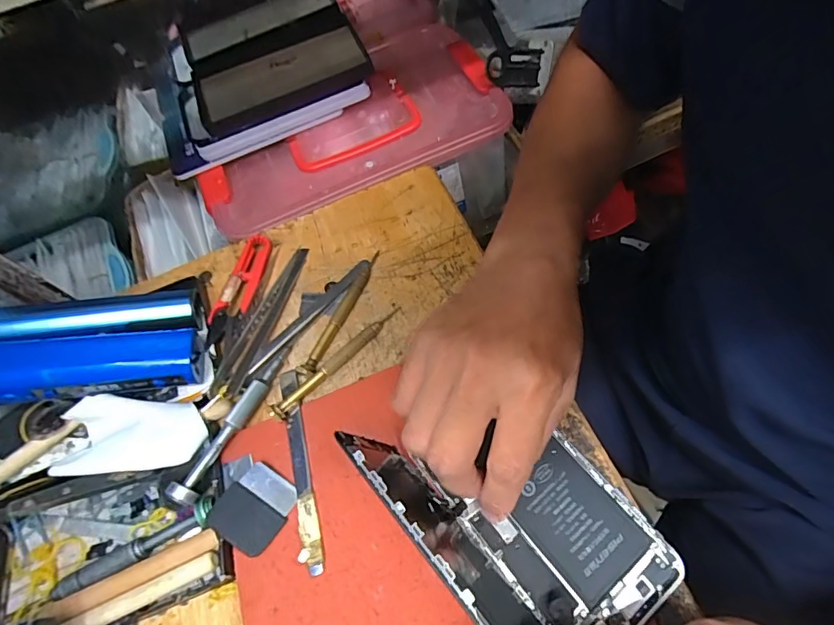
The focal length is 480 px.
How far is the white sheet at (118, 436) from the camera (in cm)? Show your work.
Edges: (52, 464), (195, 453)
Real size across the view ≈ 9.1 cm
Size in pixels = √((195 − 52)² + (464 − 453)²) = 143 px
Depth = focal length × real size / size in pixels = 480 × 9.1 / 143 = 30.5 cm
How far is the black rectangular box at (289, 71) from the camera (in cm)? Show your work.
Edges: (194, 90), (366, 51)
Real size across the view ≈ 18.4 cm
Size in pixels = √((366 − 194)² + (90 − 51)²) = 176 px
Depth = focal length × real size / size in pixels = 480 × 18.4 / 176 = 50.2 cm
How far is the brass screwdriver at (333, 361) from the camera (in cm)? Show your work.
Edges: (272, 416), (400, 308)
Real size across the view ≈ 11.5 cm
Size in pixels = √((400 − 272)² + (416 − 308)²) = 167 px
Depth = focal length × real size / size in pixels = 480 × 11.5 / 167 = 33.1 cm
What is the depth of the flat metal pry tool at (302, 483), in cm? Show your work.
Edges: (291, 371), (314, 577)
Real size across the view ≈ 13.1 cm
Size in pixels = √((314 − 291)² + (577 − 371)²) = 207 px
Depth = focal length × real size / size in pixels = 480 × 13.1 / 207 = 30.4 cm
